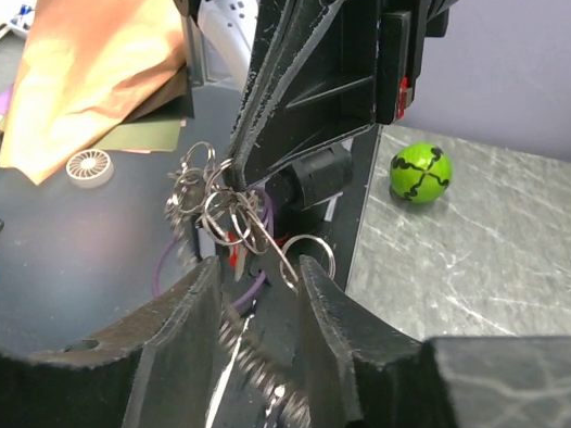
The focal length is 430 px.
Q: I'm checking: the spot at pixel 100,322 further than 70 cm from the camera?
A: No.
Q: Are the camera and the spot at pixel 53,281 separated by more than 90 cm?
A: No.
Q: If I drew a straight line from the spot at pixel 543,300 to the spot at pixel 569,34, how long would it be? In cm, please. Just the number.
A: 36.3
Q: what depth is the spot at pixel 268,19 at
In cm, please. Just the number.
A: 17.6
